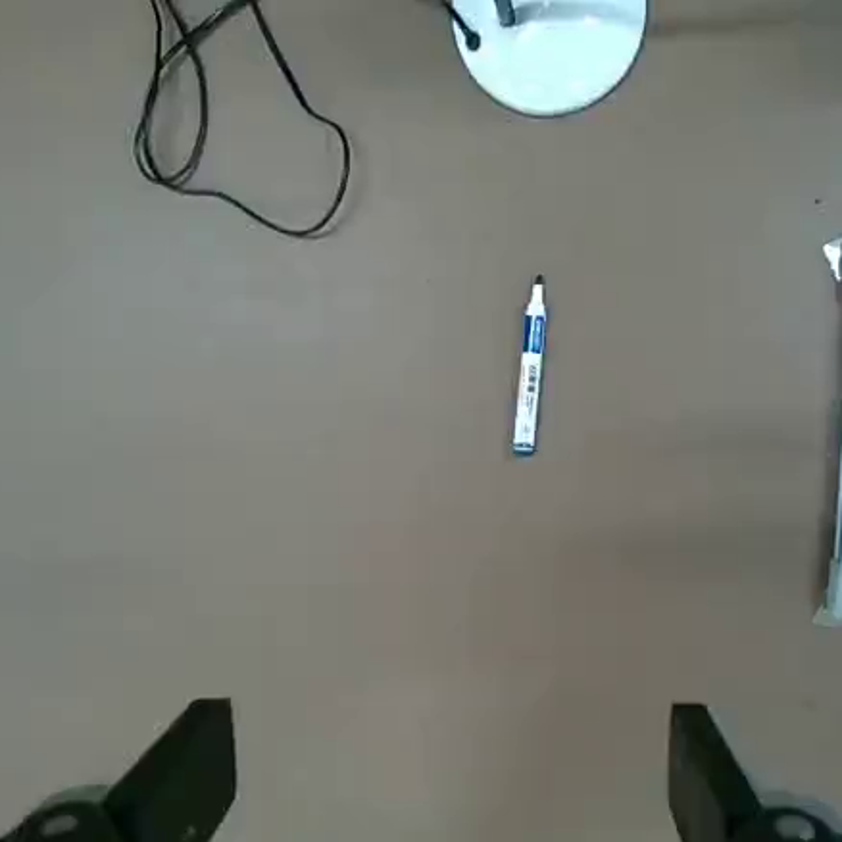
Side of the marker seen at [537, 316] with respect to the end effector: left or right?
Right, judging by the image.
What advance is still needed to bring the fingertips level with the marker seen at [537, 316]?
16.8 inches ahead.
